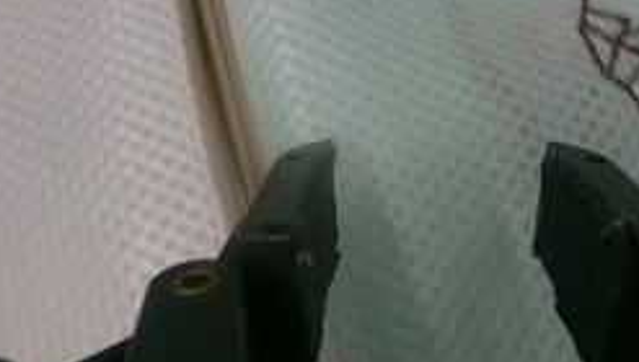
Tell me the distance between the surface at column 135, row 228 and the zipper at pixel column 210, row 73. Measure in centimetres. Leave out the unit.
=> 4.4
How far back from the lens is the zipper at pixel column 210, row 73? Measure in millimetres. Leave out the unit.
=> 153
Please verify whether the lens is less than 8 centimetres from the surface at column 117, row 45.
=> No.
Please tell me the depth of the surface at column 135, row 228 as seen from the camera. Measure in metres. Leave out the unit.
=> 0.146
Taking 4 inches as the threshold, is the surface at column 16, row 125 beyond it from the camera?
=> Yes.
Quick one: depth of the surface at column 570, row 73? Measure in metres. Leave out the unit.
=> 0.142
